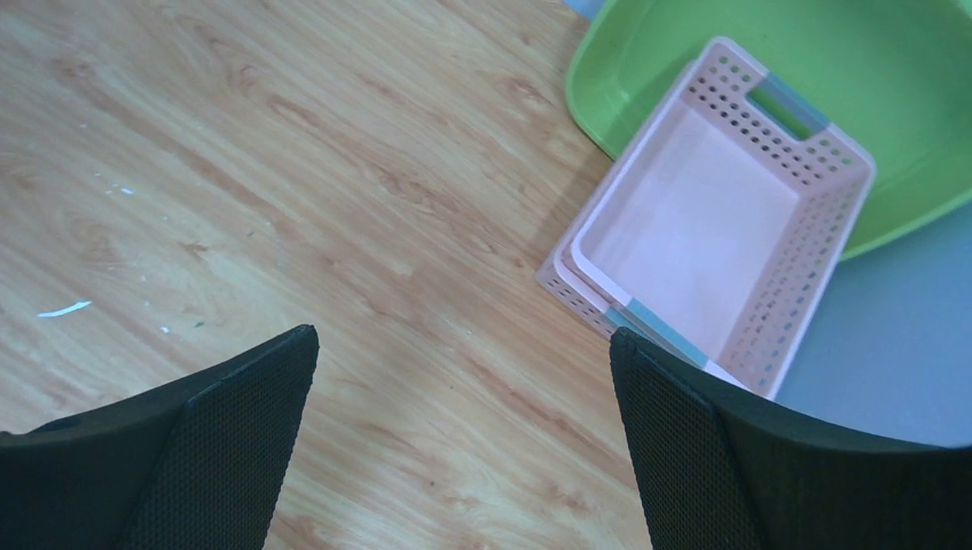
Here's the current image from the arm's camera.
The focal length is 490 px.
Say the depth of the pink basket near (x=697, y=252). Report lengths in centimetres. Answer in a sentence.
From where the picture was taken, the pink basket is about 51 cm away.
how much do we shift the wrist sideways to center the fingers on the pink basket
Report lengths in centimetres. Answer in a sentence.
Centering the tool tip on the pink basket calls for a sideways translation of 23 cm to the right.
